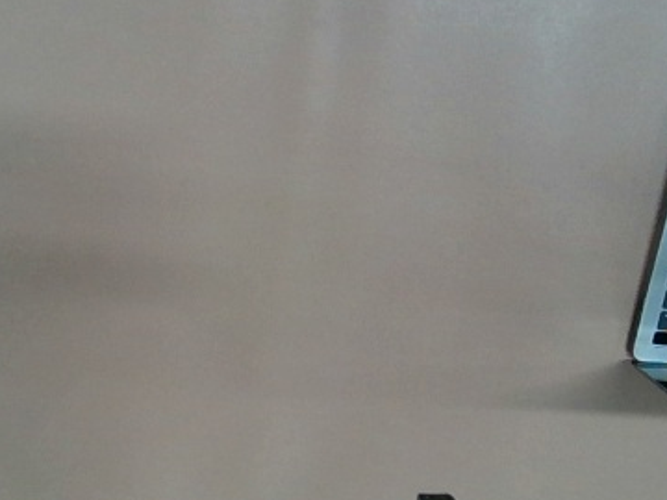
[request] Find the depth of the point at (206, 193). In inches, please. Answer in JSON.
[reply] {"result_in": 21.0}
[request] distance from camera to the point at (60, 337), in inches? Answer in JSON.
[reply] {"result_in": 21.9}
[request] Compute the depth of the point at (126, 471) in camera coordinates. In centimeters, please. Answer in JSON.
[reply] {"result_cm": 60.0}
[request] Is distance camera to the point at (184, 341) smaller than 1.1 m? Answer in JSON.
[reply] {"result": true}
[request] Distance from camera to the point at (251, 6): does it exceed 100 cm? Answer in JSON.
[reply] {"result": false}
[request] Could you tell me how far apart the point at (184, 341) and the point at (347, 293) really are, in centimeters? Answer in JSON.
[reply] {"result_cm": 13.6}
